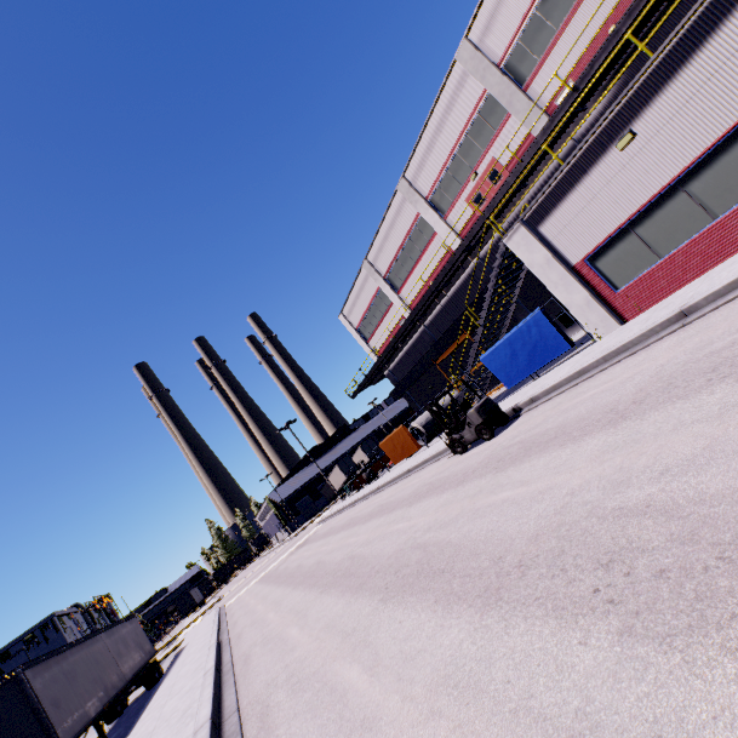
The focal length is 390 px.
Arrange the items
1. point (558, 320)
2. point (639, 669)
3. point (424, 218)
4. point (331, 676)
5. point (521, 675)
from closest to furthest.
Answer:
point (639, 669)
point (521, 675)
point (331, 676)
point (558, 320)
point (424, 218)

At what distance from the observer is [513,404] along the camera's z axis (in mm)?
14334

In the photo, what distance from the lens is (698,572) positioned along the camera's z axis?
8.81 feet

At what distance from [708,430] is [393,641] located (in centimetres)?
457

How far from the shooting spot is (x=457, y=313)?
93.5 feet

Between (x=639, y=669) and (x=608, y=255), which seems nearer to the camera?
(x=639, y=669)

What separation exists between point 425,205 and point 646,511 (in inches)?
997

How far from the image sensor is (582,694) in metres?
2.50

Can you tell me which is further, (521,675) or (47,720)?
(47,720)

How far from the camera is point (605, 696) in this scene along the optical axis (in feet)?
7.82

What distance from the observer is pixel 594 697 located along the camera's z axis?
243 cm

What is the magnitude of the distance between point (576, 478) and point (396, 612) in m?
3.35

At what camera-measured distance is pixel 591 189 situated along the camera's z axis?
11727mm

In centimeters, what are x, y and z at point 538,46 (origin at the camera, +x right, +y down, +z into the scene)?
(773, -1464, 1775)

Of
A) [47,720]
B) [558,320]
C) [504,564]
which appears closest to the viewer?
[504,564]

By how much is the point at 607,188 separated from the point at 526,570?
11.7 metres

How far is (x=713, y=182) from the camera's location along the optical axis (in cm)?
982

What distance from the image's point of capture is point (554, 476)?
611 centimetres

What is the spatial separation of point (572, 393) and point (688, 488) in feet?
23.7

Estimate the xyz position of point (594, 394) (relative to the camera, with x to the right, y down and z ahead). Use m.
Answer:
(5.09, 0.58, 8.67)

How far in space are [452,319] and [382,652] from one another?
25.9m

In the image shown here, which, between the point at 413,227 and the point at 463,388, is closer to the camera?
the point at 463,388

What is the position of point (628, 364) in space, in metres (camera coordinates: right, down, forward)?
(5.99, -0.11, 8.88)
